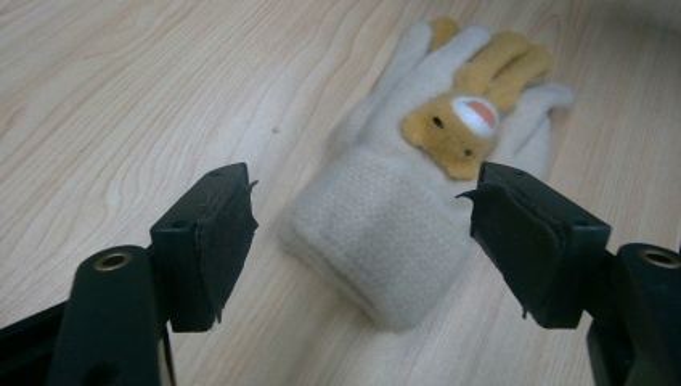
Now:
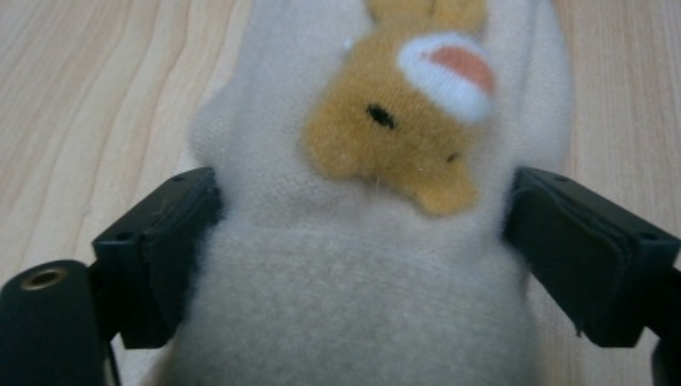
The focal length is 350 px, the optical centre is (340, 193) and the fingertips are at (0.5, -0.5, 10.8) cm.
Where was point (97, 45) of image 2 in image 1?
[296, 39]
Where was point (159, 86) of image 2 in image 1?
[328, 77]
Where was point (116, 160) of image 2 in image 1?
[297, 109]
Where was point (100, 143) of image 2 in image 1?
[289, 97]
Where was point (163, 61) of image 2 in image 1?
[333, 64]
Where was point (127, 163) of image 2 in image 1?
[303, 112]
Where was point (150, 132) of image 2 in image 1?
[318, 101]
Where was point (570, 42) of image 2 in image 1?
[561, 140]
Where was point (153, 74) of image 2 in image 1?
[326, 69]
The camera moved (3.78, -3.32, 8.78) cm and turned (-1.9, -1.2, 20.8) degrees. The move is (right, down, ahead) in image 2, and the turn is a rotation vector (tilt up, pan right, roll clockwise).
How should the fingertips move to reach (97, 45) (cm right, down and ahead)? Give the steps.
Match in image 1: (296, 39)
Lens distortion: small
Corrected for the turn = (296, 39) rotated by (1.9, 1.2, -20.8) degrees = (248, 51)
Shift in x = 248 - 97 = 151 px
Pixels from centre = 248 - 340 = -92 px
Depth = (focal length × move right - pixels from centre × move ahead) / shift = (350 × 3.78 - (-92) × 8.78) / 151 = (1323 - (-807.76)) / 151 = 2130.76 / 151 = 14.1 cm
Right of the camera = (x - centre x) × depth / focal length = (97 - 340) × 14.1 / 350 = -9.8 cm
Down from the camera = (y - centre y) × depth / focal length = (45 - 193) × 14.1 / 350 = -6.0 cm
From the fingertips = (right, down, depth) - fingertips = (-9.8, -6.0, 14.1) - (0.5, -0.5, 10.8) = (-10.3, -5.5, 3.3) cm
Would the fingertips close on that exact spot? no
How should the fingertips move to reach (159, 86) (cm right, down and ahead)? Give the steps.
Match in image 1: (328, 77)
Lens distortion: small
Corrected for the turn = (328, 77) rotated by (1.9, 1.2, -20.8) degrees = (292, 75)
Shift in x = 292 - 159 = 133 px
Pixels from centre = 292 - 340 = -48 px
Depth = (focal length × move right - pixels from centre × move ahead) / shift = (350 × 3.78 - (-48) × 8.78) / 133 = (1323 - (-421.44)) / 133 = 1744.44 / 133 = 13.1 cm
Right of the camera = (x - centre x) × depth / focal length = (159 - 340) × 13.1 / 350 = -6.8 cm
Down from the camera = (y - centre y) × depth / focal length = (86 - 193) × 13.1 / 350 = -4.0 cm
From the fingertips = (right, down, depth) - fingertips = (-6.8, -4.0, 13.1) - (0.5, -0.5, 10.8) = (-7.3, -3.5, 2.3) cm
Would the fingertips close on that exact spot? no
